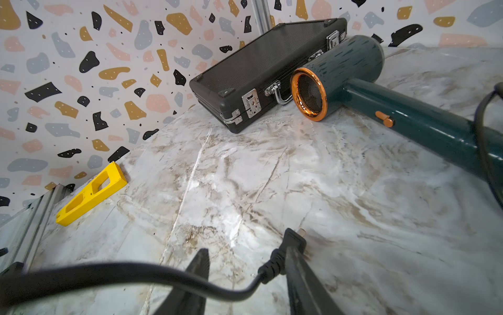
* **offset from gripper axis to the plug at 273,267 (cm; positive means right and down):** (1.8, 3.6)
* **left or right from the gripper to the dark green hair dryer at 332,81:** right
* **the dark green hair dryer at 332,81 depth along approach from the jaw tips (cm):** 17.6
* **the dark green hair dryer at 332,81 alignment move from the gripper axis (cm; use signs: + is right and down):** (10.5, -6.7)
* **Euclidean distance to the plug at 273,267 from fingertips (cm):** 4.4
